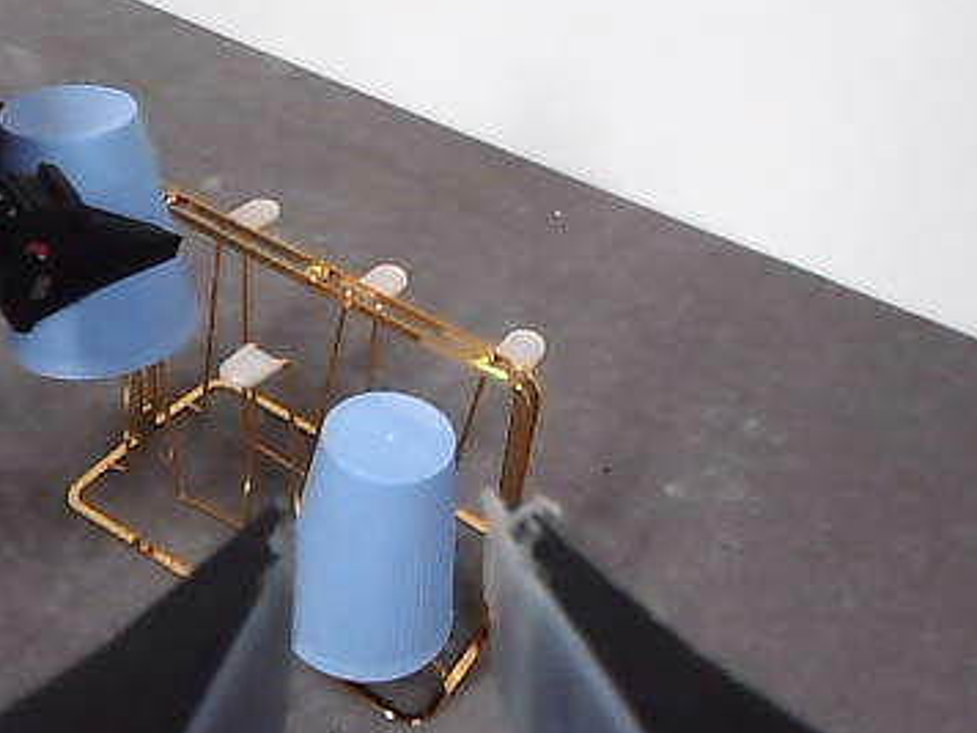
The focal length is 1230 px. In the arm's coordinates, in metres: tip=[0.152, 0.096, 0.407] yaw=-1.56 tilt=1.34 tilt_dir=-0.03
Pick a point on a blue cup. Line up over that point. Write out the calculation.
Blue cup: at (377, 503)
Spot straight below the gripper: below the picture
Gap right in the picture ≈ 0.024 m
Gap up in the picture ≈ 0.259 m
Picture right, in the arm's axes = (cos(yaw), sin(yaw)) = (cos(-1.56), sin(-1.56)) = (0.011, -1.000)
Picture up, in the arm's axes = (-sin(yaw), cos(yaw)) = (1.000, 0.011)
Move = gap right × picture right + gap up × picture up = 0.024 × (0.011, -1.000) + 0.259 × (1.000, 0.011) = (0.259, -0.021) m
Target = tip + move = (0.152, 0.096) + (0.259, -0.021) = (0.411, 0.075) m
Length of the move = √(0.259² + (-0.021)²) = 0.260 m
Already lined up (within 0.02 m)? 0.260 ≥ 0.02, so no
